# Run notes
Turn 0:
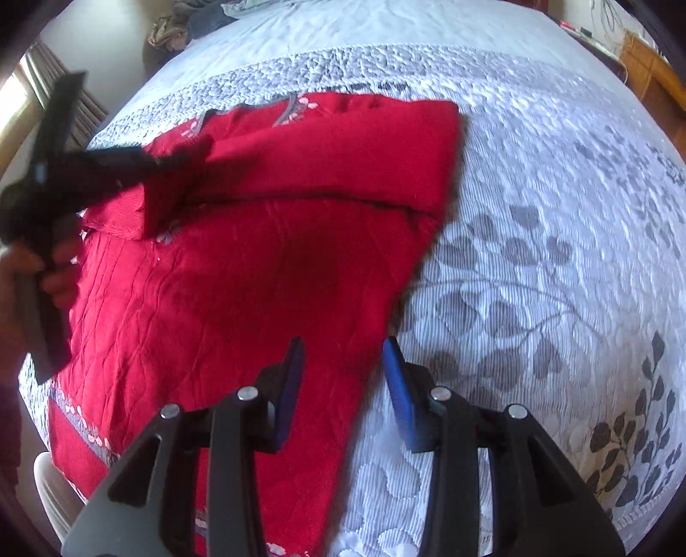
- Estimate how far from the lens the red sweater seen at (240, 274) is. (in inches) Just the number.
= 7.2
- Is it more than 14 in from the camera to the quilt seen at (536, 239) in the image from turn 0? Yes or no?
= No
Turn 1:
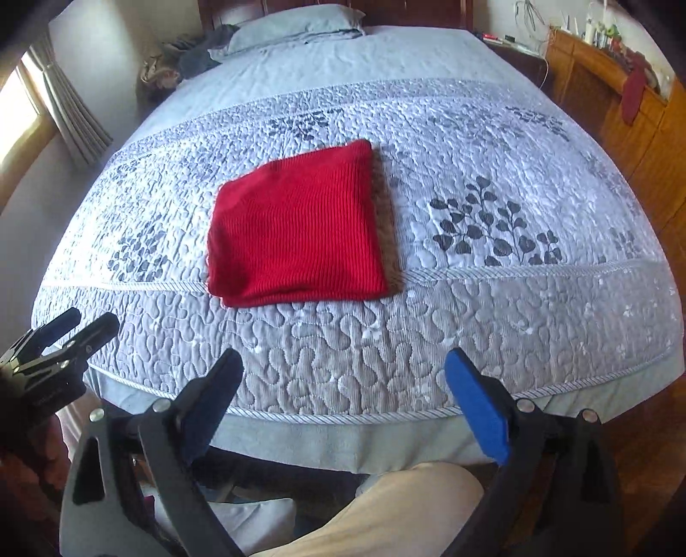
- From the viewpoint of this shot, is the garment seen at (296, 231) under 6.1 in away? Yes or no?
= No
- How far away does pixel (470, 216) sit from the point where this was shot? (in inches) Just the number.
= 12.7
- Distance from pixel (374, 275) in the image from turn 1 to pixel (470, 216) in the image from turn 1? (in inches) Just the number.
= 6.6
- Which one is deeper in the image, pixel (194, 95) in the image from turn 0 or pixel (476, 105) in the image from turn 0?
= pixel (194, 95) in the image from turn 0
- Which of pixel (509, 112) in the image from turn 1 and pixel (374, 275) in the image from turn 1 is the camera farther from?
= pixel (509, 112) in the image from turn 1
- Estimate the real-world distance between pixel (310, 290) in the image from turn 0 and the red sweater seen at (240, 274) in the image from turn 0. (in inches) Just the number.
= 2.3
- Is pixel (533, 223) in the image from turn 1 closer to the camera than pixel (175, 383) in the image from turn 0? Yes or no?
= No
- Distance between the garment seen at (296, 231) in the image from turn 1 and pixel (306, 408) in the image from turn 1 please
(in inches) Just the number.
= 8.2
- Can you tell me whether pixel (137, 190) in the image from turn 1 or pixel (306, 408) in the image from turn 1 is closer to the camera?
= pixel (306, 408) in the image from turn 1
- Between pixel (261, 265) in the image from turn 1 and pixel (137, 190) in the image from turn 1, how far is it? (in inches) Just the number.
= 21.0
